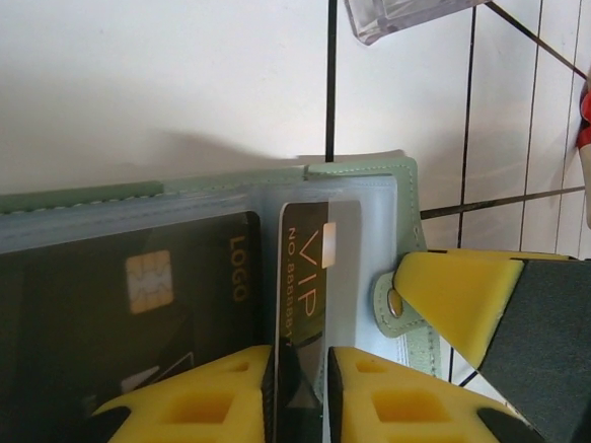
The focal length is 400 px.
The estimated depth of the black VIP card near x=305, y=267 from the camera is 8.5 centimeters.
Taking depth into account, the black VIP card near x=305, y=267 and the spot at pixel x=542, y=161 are 27.1 centimeters apart.
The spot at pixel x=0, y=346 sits 6.1 centimeters from the camera.
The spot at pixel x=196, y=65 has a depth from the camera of 8.9 centimeters.
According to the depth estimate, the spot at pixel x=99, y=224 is 7.0 centimeters from the camera.
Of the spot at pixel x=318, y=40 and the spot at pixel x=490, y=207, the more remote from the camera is the spot at pixel x=490, y=207.
